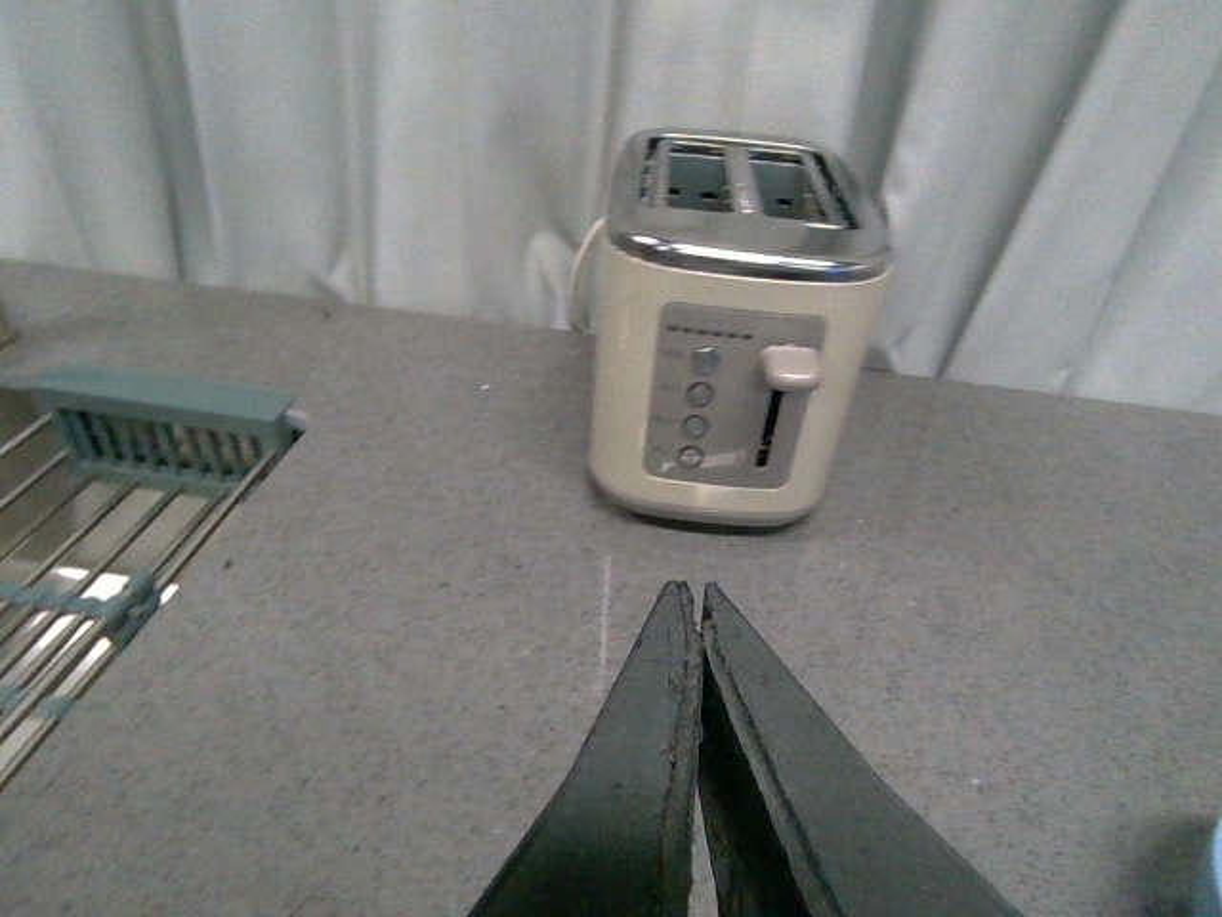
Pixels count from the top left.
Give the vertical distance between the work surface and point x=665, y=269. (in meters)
0.169
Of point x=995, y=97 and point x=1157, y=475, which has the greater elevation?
point x=995, y=97
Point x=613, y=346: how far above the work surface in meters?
0.120
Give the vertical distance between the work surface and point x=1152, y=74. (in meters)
0.247
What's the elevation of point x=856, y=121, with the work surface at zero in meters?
0.197
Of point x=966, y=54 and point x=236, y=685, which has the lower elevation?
point x=236, y=685
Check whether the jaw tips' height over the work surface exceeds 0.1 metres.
yes
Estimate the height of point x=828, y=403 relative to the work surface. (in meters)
0.103
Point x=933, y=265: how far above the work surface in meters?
0.105
